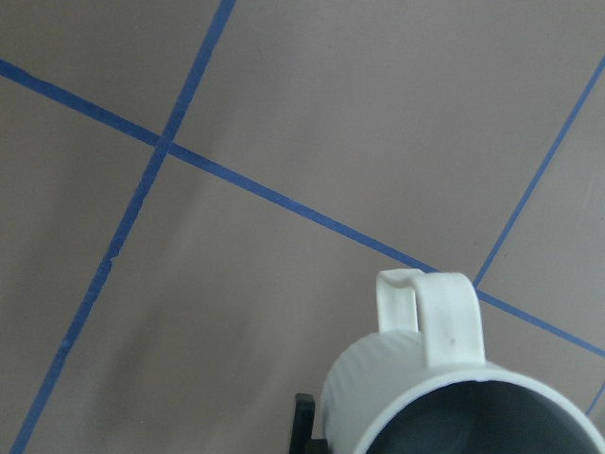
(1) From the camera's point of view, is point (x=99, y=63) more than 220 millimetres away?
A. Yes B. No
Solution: A
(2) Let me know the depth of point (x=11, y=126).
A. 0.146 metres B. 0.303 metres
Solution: B
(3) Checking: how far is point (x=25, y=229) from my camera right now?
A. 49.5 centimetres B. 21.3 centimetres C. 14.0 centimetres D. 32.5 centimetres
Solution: D
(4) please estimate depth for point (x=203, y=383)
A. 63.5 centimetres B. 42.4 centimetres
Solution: B
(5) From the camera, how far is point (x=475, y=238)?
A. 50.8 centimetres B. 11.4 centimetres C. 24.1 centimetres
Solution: A
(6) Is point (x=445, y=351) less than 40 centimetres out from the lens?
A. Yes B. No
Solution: A
